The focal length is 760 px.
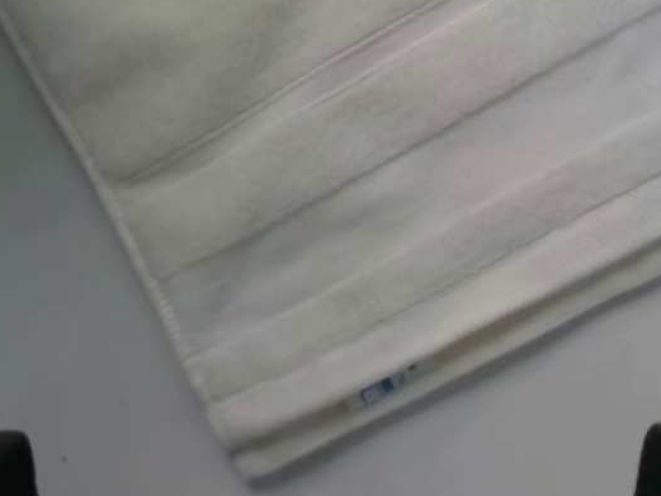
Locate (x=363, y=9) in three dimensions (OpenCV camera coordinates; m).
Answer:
(0.012, -0.084, 0.272)

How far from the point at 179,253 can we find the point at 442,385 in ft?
0.344

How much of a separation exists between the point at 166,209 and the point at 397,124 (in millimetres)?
89

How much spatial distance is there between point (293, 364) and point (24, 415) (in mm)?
103

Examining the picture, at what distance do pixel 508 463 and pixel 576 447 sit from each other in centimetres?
2.4

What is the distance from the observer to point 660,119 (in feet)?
0.862

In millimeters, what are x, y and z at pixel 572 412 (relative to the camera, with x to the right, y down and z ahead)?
(83, 56, 265)

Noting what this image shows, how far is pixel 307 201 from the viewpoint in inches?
10.72

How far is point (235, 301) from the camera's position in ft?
0.897

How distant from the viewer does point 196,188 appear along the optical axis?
0.276 metres

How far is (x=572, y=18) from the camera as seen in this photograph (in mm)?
266

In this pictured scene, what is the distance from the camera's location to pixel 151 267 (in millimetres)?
277

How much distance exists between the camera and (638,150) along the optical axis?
263 millimetres

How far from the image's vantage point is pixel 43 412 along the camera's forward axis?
11.06 inches

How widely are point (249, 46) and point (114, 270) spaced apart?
0.312ft

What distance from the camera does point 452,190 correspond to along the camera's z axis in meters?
0.268

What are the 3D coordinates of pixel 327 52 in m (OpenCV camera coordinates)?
(-0.001, -0.069, 0.273)

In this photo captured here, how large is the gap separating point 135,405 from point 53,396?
0.031m
